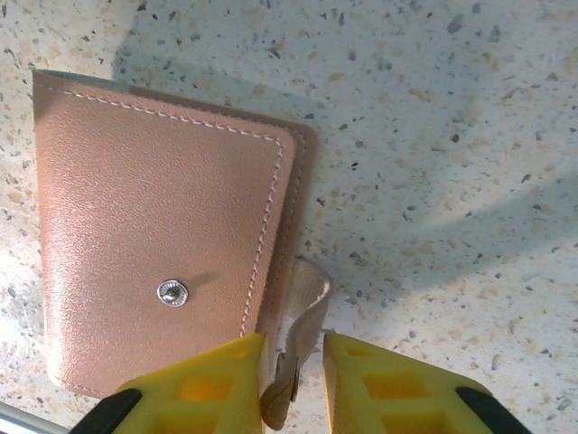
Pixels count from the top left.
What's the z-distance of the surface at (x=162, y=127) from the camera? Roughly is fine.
9 cm

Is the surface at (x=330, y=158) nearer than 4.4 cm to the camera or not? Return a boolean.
False

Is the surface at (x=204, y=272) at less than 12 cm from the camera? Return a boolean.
True

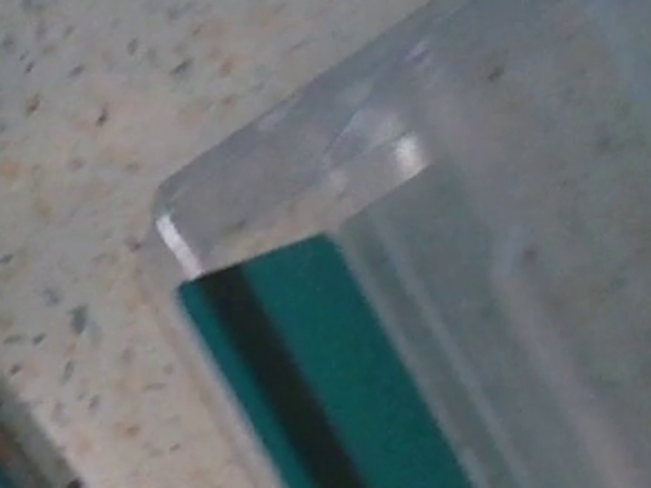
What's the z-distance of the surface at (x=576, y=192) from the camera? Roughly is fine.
14 cm

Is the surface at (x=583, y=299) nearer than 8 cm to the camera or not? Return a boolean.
False

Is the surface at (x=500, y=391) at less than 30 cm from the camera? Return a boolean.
True

